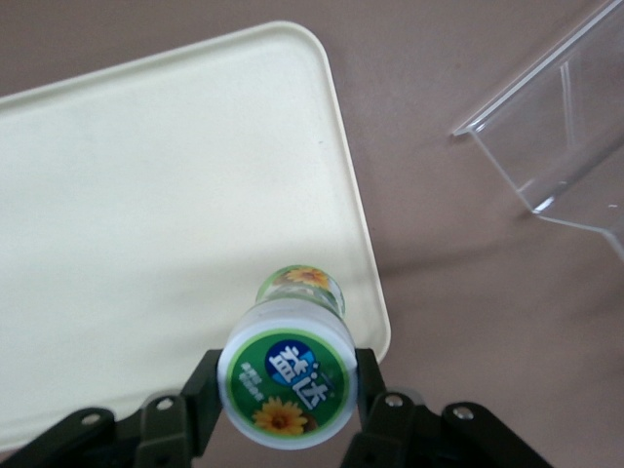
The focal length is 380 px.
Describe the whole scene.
A black gripper holds a small white bottle with a green label showing a yellow flower and Chinese characters. A cream tray with rounded corners lies on the left, and part of a clear plastic container is visible at the upper right. Everything is set over a plain brownish surface.

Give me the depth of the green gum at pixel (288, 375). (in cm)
roughly 13.4 cm

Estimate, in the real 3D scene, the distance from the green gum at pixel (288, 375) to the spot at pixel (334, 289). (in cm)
roughly 7.6 cm

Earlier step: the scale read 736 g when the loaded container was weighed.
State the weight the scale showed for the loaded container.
The scale showed 736 g.

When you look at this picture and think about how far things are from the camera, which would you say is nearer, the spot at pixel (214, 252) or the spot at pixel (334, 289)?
the spot at pixel (334, 289)

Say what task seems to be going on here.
Moving a small bottle with the gripper

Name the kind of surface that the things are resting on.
A plain brownish tabletop

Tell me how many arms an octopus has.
An octopus has eight arms.

